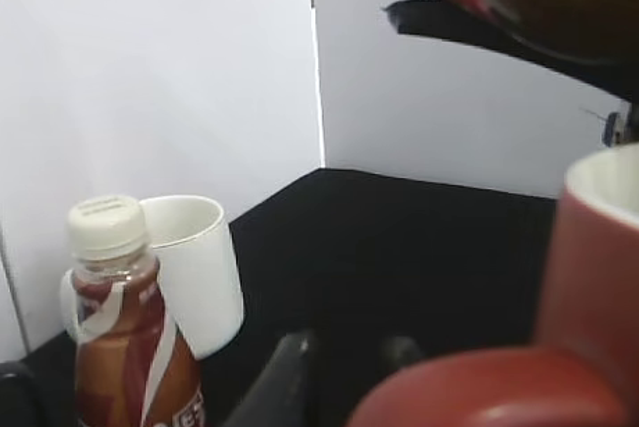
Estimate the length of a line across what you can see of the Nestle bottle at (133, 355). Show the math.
True span ≈ 5.0 cm
Edges: (77, 364), (188, 347)
Span in the image = √((188 - 77)² + (364 - 347)²) = 112 px
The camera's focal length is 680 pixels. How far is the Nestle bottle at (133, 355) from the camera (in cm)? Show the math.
Depth = focal length · true span / span in the image = 680 · 5.0 / 112 = 30.4 cm
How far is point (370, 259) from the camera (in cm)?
58.9
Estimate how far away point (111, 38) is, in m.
0.51
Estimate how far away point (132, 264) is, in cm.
29.9
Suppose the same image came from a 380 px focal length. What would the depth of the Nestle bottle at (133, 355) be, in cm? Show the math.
Depth = focal length · true span / span in the image = 380 · 5.0 / 112 = 17.0 cm
